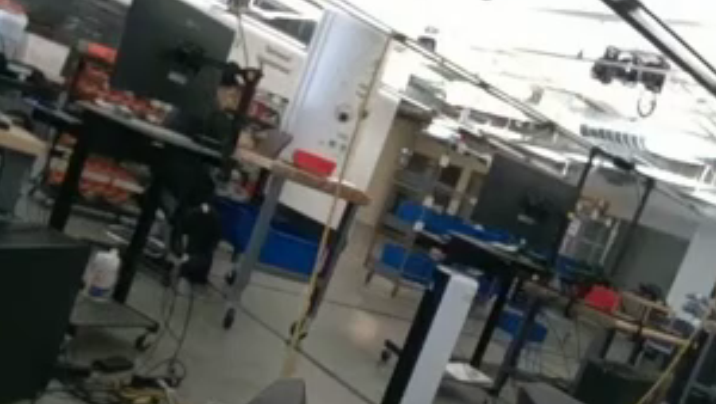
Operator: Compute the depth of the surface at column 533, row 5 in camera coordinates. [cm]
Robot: Somewhere near 497.0 cm.
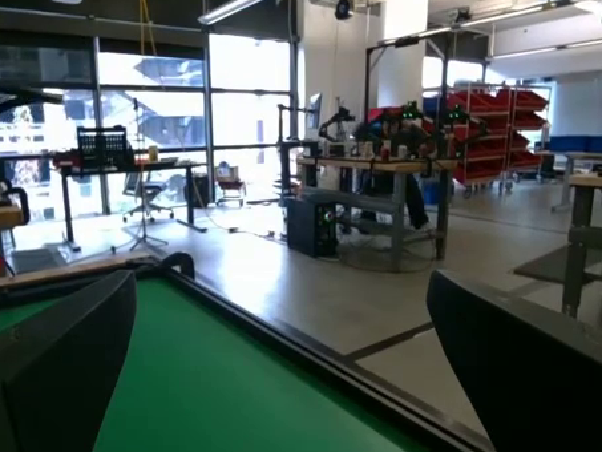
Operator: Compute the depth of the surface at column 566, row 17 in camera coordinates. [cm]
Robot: Somewhere near 533.7 cm.
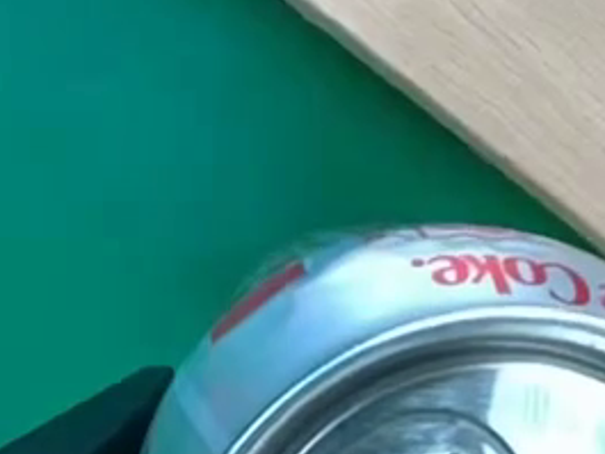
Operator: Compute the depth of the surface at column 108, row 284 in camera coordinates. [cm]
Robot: Somewhere near 18.4 cm.
